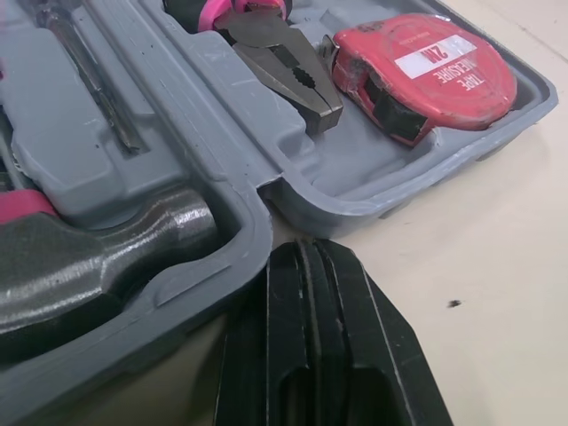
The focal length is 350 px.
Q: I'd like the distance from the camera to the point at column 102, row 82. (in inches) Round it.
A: Depth: 4in.
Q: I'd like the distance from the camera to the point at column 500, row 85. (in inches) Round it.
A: Depth: 5in.
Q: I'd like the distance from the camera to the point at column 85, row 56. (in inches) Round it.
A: Depth: 4in.
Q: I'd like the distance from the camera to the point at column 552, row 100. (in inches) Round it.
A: Depth: 5in.
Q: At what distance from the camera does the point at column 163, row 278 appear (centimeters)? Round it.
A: 7cm or so.
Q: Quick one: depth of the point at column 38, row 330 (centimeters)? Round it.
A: 6cm.
